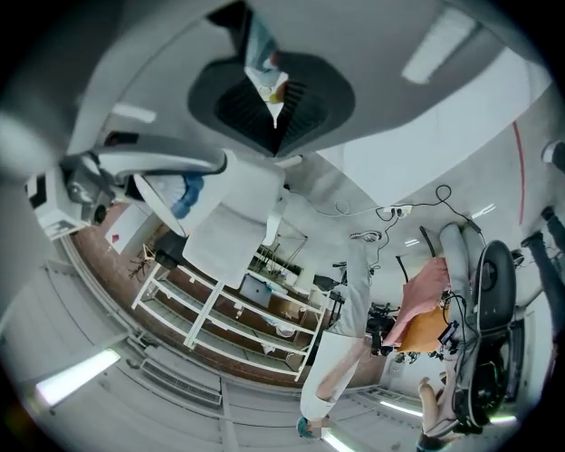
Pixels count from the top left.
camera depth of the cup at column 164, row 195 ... 73mm.
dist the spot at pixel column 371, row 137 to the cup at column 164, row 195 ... 424mm.
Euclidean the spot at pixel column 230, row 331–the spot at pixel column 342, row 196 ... 2813mm.
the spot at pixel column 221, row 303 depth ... 2200mm.
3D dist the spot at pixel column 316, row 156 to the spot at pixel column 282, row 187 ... 355mm.
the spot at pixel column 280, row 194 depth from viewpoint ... 667mm.
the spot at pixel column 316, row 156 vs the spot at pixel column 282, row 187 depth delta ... 145mm.
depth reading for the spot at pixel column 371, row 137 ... 278mm.
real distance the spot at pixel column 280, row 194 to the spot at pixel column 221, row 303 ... 2486mm.
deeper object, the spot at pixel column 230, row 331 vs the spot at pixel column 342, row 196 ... The spot at pixel column 230, row 331.
